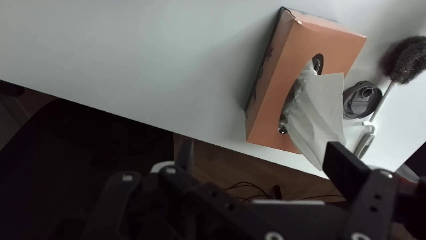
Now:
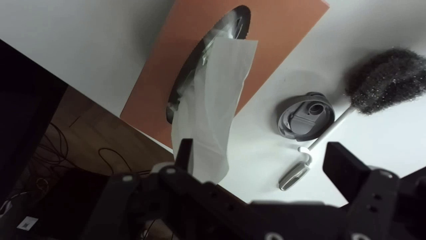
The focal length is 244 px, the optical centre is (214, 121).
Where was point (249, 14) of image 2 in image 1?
[322, 57]
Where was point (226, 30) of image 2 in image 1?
[309, 68]
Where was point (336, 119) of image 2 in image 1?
[383, 94]
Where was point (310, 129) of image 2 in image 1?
[366, 107]
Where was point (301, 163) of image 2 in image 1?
[366, 133]
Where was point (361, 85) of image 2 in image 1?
[394, 67]
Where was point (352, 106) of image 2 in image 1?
[392, 82]
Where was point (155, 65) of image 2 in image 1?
[268, 101]
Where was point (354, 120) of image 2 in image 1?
[397, 90]
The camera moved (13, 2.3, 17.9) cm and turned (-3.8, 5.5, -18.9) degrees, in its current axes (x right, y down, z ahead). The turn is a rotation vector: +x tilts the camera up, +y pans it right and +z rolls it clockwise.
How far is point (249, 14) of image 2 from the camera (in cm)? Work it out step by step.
Same point in image 1: (322, 57)
Lens distortion: small
Without the rotation = (322, 57) rotated by (3.8, -5.5, 18.9) degrees = (314, 77)
Parallax in x = 314 − 249 = 65 px
Pixels from centre = 314 − 214 = 100 px
Depth = (focal length × move right − pixels from centre × move ahead) / parallax = (244 × 13 − 100 × 17.9) / 65 = (3172 − 1790) / 65 = 1382 / 65 = 21.3 cm
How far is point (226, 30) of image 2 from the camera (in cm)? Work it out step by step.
Same point in image 1: (309, 68)
Lens distortion: small
Without the rotation = (309, 68) rotated by (3.8, -5.5, 18.9) degrees = (298, 83)
Parallax in x = 298 − 226 = 72 px
Pixels from centre = 298 − 214 = 84 px
Depth = (focal length × move right − pixels from centre × move ahead) / parallax = (244 × 13 − 84 × 17.9) / 72 = (3172 − 1503.6) / 72 = 1668.4 / 72 = 23.2 cm
